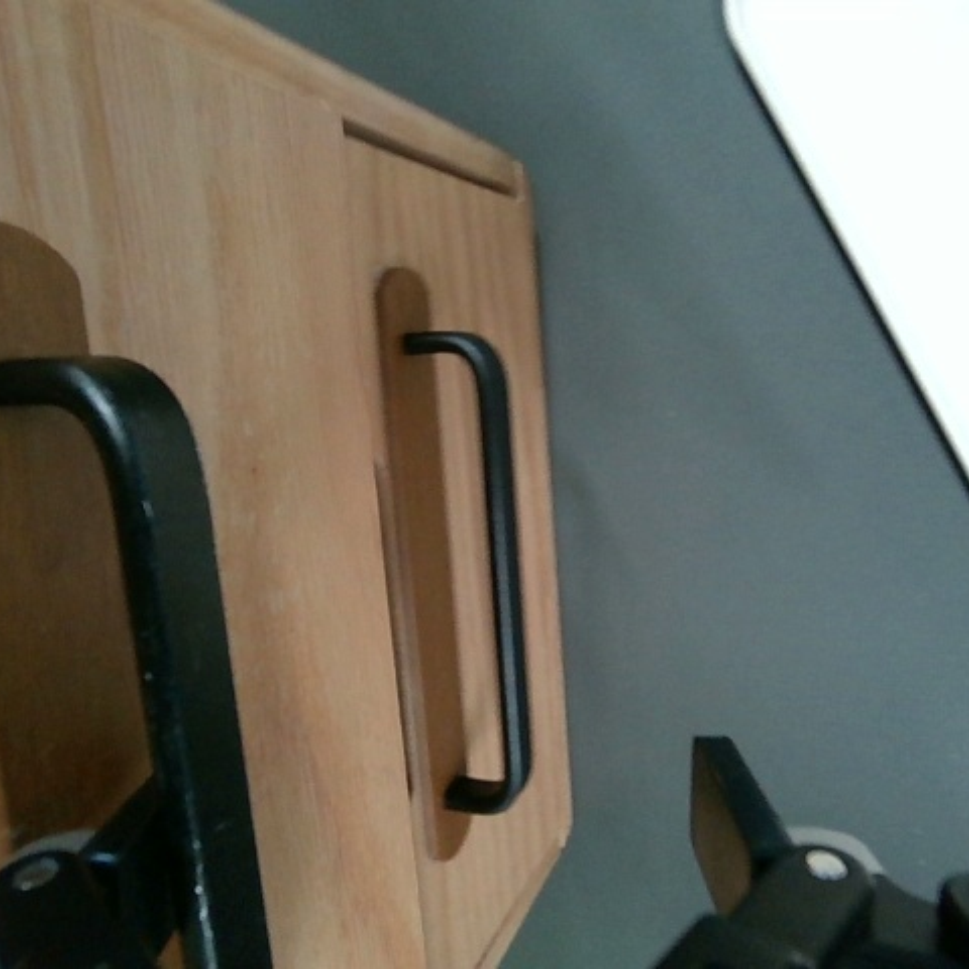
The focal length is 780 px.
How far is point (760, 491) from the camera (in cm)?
35.1
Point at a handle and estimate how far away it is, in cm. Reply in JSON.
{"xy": [132, 414], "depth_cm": 11.0}
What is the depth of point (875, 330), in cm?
31.9
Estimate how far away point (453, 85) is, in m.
0.373
